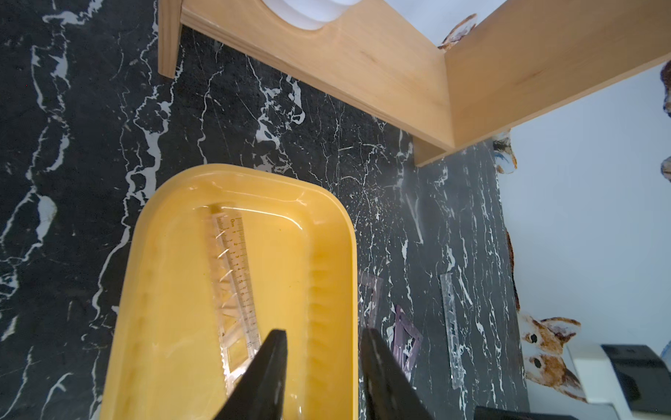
What's the range from the camera to the point at (169, 344)?
Answer:
7.1 inches
The point at (579, 270) further away than the point at (207, 181)?
Answer:
yes
How distant is the point at (369, 33) from the point at (120, 343)?
Answer:
12.8 inches
What's the depth to the point at (120, 343)?
Answer:
4.8 inches
Between the point at (106, 187) and the point at (207, 181), how far is it?
Answer:
3.1 inches
